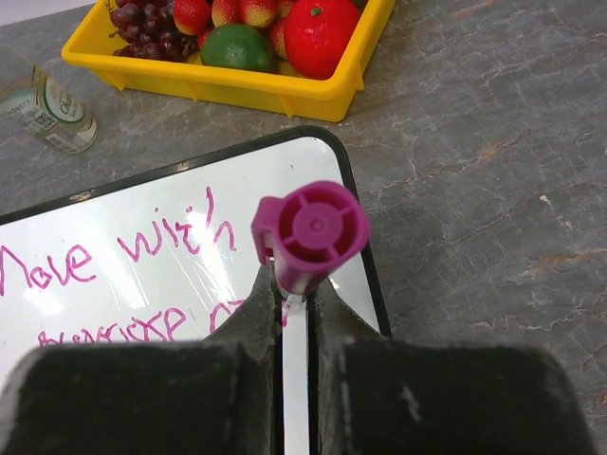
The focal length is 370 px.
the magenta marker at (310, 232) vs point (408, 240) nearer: The magenta marker at (310, 232)
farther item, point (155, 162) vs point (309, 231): Point (155, 162)
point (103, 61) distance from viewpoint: 40.8 centimetres
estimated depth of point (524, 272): 26.3 centimetres
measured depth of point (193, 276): 20.7 centimetres
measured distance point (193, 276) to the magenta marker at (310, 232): 15.8 centimetres
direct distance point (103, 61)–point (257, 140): 32.5 centimetres
